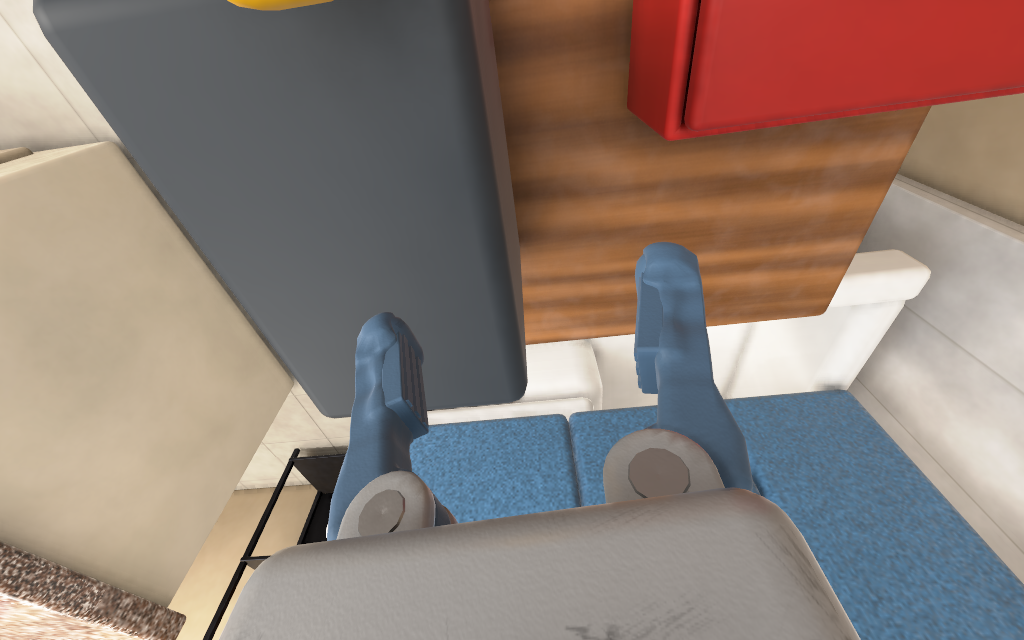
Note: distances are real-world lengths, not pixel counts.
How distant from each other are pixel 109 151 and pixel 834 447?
1941 millimetres

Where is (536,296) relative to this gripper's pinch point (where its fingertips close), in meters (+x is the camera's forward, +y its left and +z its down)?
(0.307, -0.025, -0.022)

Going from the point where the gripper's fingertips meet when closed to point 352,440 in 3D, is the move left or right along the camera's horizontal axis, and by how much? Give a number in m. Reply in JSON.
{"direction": "left", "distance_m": 0.041}

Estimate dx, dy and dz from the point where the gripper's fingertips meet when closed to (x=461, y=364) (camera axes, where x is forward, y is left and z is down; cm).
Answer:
(9.0, 3.1, 3.0)

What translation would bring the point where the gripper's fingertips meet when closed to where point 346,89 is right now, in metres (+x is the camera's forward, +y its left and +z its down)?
(0.004, 0.059, -0.073)

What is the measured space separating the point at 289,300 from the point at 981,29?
366 millimetres

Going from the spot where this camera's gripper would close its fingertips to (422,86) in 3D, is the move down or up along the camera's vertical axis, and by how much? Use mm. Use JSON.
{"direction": "up", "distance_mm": 74}

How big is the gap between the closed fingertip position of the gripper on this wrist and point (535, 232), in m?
0.270

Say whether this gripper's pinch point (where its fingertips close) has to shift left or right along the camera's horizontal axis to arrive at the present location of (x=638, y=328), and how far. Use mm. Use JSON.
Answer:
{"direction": "right", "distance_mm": 27}

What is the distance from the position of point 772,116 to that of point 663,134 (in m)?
0.057

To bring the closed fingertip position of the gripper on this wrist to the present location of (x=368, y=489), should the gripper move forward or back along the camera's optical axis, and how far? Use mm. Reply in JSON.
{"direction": "back", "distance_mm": 48}

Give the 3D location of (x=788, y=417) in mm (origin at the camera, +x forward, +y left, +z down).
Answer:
(884, -651, 229)

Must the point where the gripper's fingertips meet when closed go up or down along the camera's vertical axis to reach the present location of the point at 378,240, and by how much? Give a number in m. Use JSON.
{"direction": "up", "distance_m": 0.030}

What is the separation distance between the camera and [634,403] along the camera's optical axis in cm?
148.1

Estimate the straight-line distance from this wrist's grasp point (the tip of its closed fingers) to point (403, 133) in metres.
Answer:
0.077

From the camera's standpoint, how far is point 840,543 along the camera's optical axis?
682 mm

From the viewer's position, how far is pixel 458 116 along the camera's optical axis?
0.438 ft

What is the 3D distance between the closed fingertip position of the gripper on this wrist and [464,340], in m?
0.084

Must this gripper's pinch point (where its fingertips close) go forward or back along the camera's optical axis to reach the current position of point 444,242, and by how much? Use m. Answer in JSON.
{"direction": "forward", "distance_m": 0.041}

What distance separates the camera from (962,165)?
84.3 cm
